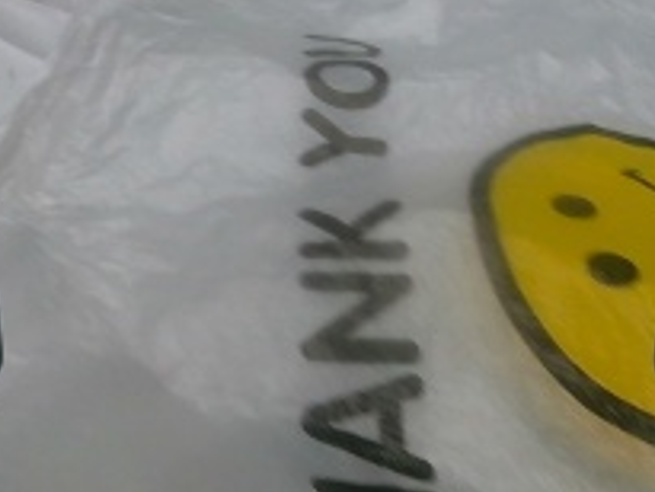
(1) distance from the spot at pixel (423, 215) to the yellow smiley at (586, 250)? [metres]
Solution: The yellow smiley at (586, 250) lies at a distance from the spot at pixel (423, 215) of about 0.044 m.
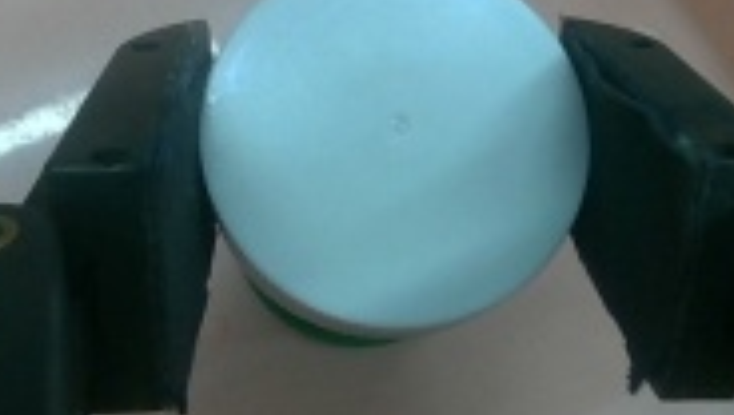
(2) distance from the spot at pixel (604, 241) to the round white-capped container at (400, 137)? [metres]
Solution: The round white-capped container at (400, 137) lies at a distance from the spot at pixel (604, 241) of about 0.026 m.
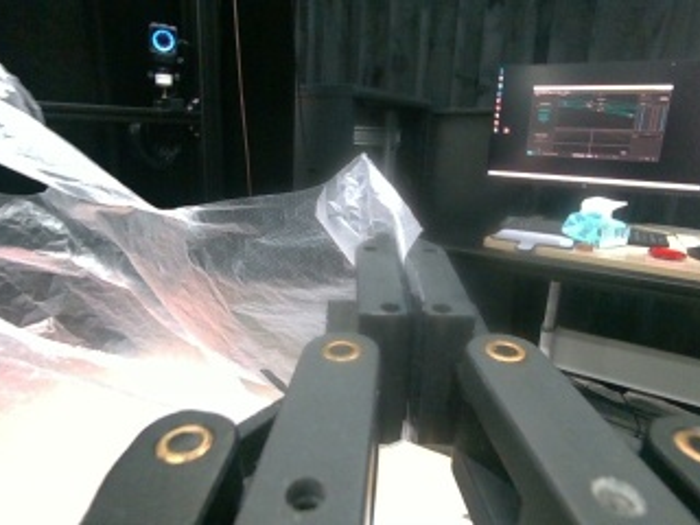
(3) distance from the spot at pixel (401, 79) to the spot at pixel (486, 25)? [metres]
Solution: The spot at pixel (486, 25) lies at a distance from the spot at pixel (401, 79) of about 0.411 m.
